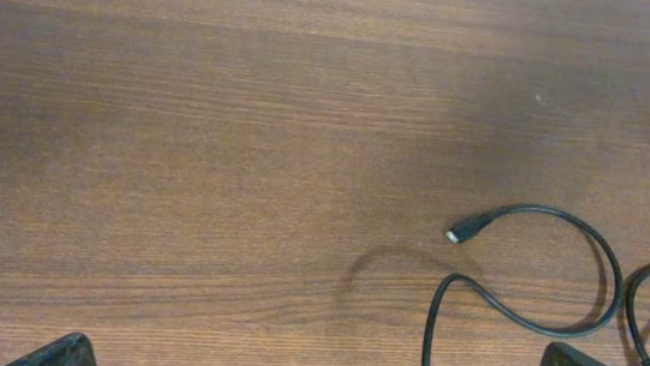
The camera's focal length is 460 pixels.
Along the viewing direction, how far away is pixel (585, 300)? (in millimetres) Approximately 384 mm
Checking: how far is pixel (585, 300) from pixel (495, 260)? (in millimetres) Approximately 84 mm
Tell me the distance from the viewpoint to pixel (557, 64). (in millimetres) Approximately 492 mm
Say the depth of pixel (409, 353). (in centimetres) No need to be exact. Approximately 34 cm
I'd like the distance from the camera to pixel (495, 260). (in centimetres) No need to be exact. Approximately 39 cm
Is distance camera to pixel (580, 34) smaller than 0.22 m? No
